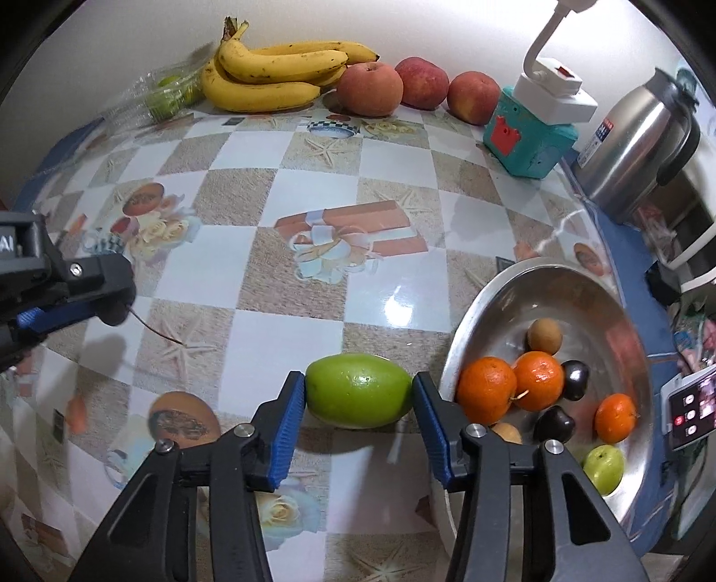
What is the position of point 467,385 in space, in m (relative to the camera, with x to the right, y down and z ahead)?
(0.055, 0.047, 0.125)

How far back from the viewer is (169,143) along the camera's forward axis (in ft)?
0.732

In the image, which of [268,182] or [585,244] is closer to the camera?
[268,182]

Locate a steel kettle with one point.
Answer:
(636, 143)

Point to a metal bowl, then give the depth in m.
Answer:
(475, 305), 0.136 m

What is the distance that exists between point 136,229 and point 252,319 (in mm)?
145

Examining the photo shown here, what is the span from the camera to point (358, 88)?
228 mm

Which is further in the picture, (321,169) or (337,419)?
(321,169)

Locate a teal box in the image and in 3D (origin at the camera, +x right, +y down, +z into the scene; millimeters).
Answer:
(529, 138), at (170, -155, 205)

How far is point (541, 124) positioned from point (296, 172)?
233mm

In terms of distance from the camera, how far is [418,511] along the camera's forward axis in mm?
113

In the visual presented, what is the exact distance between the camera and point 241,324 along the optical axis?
5.98 inches

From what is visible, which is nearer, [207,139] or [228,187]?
[228,187]

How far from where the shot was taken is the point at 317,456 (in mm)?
125

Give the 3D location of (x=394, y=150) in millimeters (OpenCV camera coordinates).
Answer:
(34, -133, 235)

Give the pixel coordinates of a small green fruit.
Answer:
(605, 466)

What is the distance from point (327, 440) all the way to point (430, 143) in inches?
10.96

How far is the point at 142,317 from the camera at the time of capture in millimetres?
144

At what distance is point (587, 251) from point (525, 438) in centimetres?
21.3

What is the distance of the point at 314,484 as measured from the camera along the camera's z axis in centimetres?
11.7

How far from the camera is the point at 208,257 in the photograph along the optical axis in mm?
168

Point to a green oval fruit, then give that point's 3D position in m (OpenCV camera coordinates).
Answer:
(358,390), at (0.000, 0.040, 0.105)

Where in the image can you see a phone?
(692, 403)
